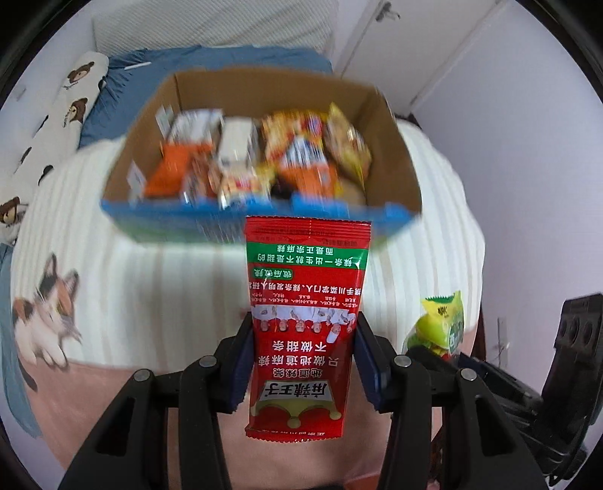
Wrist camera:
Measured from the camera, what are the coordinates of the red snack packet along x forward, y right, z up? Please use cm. (9.9, 0.0, -2.0)
